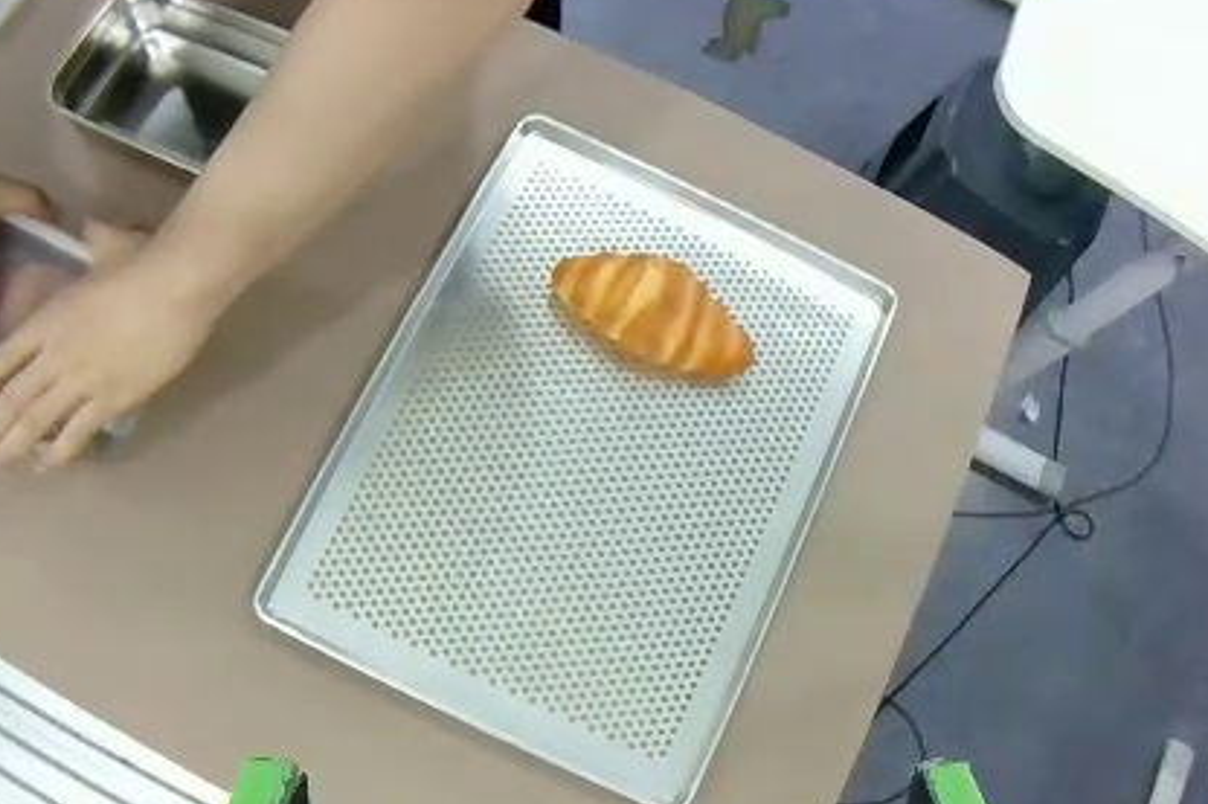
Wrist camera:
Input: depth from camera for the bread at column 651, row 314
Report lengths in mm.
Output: Around 677 mm.
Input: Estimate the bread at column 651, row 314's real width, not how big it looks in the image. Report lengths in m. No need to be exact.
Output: Looks like 0.08 m.
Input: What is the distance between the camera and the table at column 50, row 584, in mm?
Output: 636 mm from the camera.
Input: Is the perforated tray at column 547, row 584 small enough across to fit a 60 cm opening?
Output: Yes
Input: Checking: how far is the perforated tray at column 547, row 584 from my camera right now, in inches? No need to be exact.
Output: The camera is 27 in from the perforated tray at column 547, row 584.
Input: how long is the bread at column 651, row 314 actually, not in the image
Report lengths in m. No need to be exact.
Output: Probably 0.13 m.
